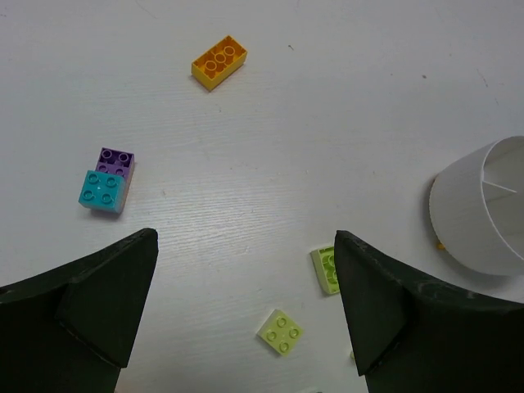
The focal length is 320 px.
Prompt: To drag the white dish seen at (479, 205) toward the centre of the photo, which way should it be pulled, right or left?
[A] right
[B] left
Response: B

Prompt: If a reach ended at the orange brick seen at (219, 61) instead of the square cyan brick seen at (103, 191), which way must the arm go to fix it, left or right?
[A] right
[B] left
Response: B

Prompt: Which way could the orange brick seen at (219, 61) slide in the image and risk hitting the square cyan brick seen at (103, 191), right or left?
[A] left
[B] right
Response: A

